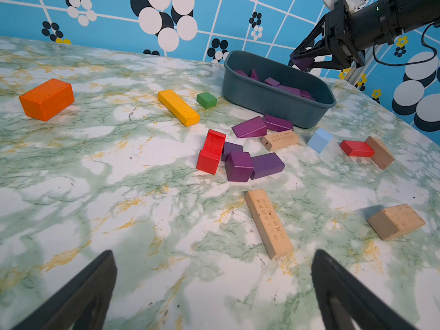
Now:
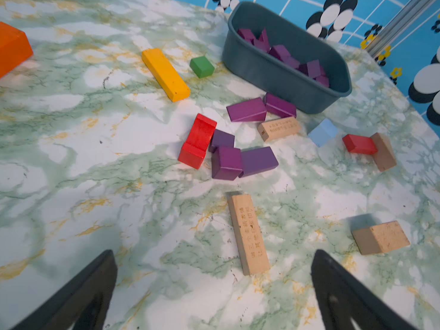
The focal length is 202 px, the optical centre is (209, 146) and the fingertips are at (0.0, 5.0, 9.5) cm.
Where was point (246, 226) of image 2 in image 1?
[265, 214]
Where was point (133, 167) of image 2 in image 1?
[159, 175]
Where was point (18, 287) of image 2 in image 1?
[71, 271]
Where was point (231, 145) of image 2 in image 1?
[240, 151]
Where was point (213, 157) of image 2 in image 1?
[226, 165]
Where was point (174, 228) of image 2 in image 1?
[200, 221]
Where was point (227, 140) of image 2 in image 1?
[237, 149]
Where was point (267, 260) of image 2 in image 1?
[290, 243]
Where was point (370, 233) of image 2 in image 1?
[383, 214]
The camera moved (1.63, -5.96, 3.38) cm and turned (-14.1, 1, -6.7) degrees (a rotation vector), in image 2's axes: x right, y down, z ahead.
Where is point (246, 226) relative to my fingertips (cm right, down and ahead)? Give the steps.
Match in image 1: (265, 214)
Lens distortion: small
With the camera's turn undone = (265, 214) rotated by (14.1, -1, 6.7) degrees = (253, 167)
Shift in y = 167 - 226 = -59 px
Pixels from centre = 167 - 146 = 21 px
Depth = (focal length * move down - pixels from centre * move ahead) / shift = (202 * (-5.96) - 21 * 3.38) / (-59) = (-1203.92 - 70.98) / (-59) = -1274.9 / (-59) = 21.6 cm
Right of the camera: about 4.0 cm
Down from the camera: about 8.0 cm
Offset = (right, down, depth) - fingertips = (4.0, 8.0, 21.6) - (0.0, 5.0, 9.5) = (4.0, 3.0, 12.1) cm
Would the fingertips close on that exact spot? no
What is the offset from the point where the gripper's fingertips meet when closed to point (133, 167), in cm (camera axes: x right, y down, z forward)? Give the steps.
Match in image 1: (159, 175)
Lens distortion: small
With the camera's turn undone = (159, 175) rotated by (14.1, -1, 6.7) degrees = (155, 119)
Shift in y = 119 - 167 = -48 px
Pixels from centre = 119 - 146 = -27 px
Depth = (focal length * move down - pixels from centre * move ahead) / shift = (202 * (-5.96) - (-27) * 3.38) / (-48) = (-1203.92 - (-91.26)) / (-48) = -1112.66 / (-48) = 23.2 cm
Right of the camera = (x - centre x) * depth / focal length = (133 - 209) * 23.2 / 202 = -8.7 cm
Down from the camera = (y - centre y) * depth / focal length = (167 - 146) * 23.2 / 202 = 2.4 cm
Offset = (right, down, depth) - fingertips = (-8.7, 2.4, 23.2) - (0.0, 5.0, 9.5) = (-8.7, -2.6, 13.7) cm
Would the fingertips close on that exact spot? no
